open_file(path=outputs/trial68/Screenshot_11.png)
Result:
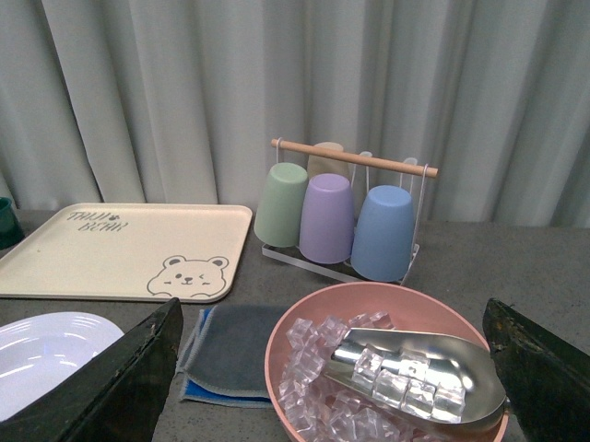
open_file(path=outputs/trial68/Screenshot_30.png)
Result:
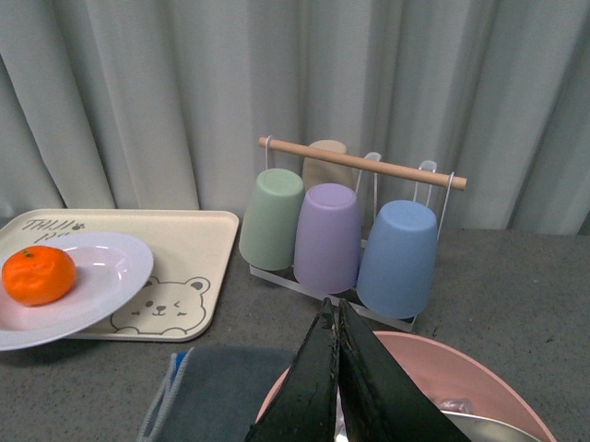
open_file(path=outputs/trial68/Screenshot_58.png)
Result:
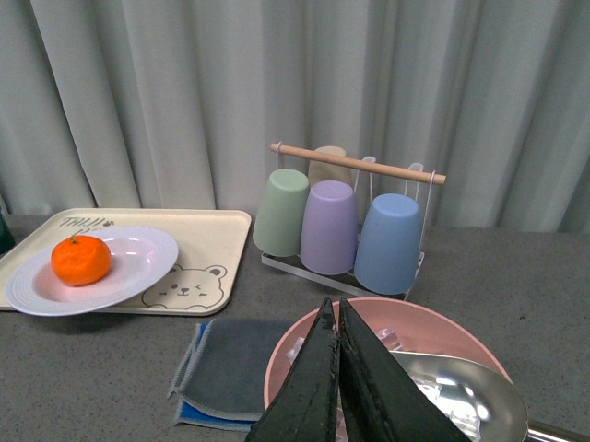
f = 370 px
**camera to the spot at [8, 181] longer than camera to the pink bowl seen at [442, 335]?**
yes

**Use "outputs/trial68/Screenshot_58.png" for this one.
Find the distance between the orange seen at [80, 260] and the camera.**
I'd say 50.9 cm.

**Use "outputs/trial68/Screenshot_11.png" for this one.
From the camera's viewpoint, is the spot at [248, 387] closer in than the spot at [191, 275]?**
yes

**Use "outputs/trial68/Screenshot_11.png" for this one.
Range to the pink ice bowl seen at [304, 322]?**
36.5 cm, roughly.

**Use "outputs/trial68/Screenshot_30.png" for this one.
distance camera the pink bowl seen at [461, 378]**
It's 28.5 cm away.

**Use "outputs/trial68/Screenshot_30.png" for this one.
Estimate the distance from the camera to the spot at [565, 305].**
It's 46.8 cm away.

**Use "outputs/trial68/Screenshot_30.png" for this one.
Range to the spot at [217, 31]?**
Estimated at 46.9 cm.

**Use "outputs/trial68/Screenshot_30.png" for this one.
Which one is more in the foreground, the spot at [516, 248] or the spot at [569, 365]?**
The spot at [569, 365] is closest.

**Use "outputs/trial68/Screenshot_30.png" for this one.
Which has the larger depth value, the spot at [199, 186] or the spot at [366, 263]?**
It would be the spot at [199, 186].

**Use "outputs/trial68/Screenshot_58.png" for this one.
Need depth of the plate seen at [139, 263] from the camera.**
Looks like 57.0 cm.

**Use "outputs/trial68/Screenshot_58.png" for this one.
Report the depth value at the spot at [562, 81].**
Approximately 57.2 cm.

